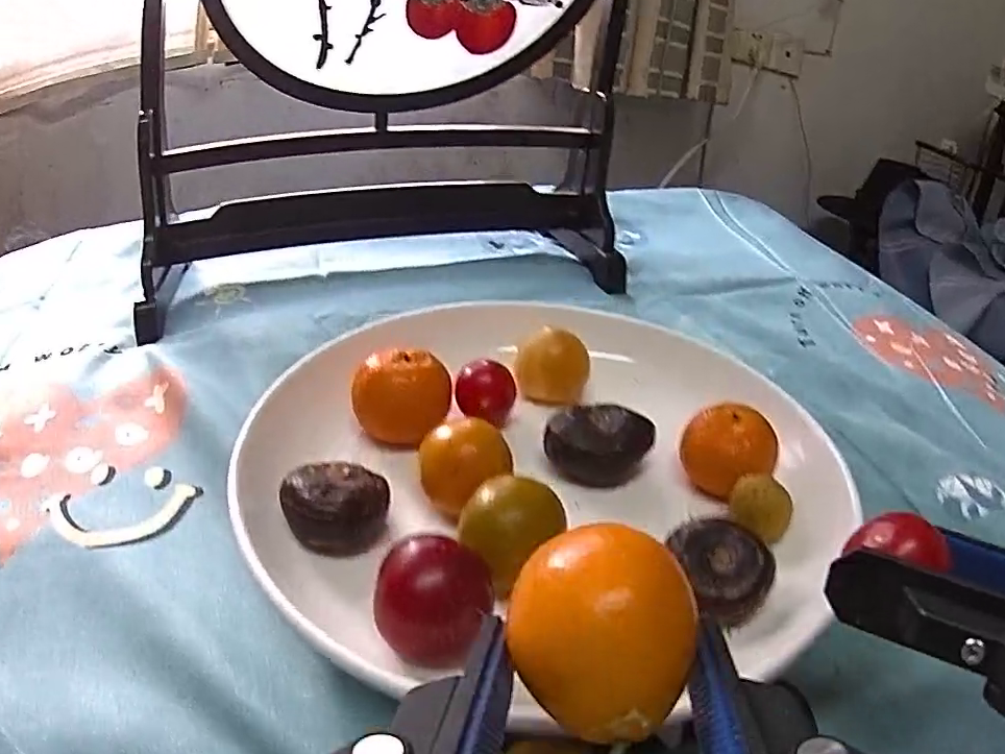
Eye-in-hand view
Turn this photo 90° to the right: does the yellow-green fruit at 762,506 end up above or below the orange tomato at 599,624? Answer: below
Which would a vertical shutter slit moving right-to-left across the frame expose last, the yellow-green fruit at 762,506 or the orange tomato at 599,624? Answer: the orange tomato
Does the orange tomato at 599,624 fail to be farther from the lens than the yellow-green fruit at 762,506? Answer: yes
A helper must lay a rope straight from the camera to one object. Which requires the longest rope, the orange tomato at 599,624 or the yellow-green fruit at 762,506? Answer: the yellow-green fruit
